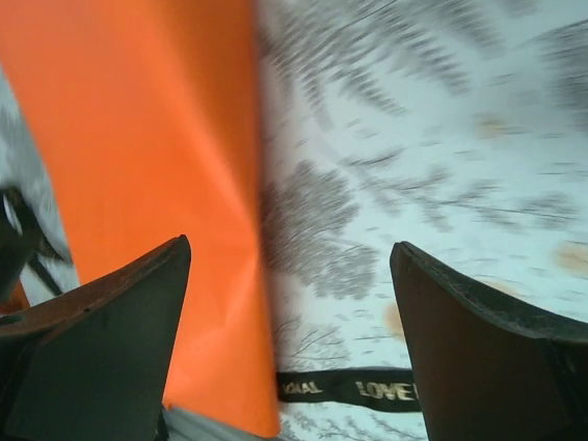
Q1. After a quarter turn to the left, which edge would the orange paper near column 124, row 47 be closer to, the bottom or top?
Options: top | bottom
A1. bottom

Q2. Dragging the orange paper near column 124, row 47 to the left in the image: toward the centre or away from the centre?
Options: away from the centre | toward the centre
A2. away from the centre

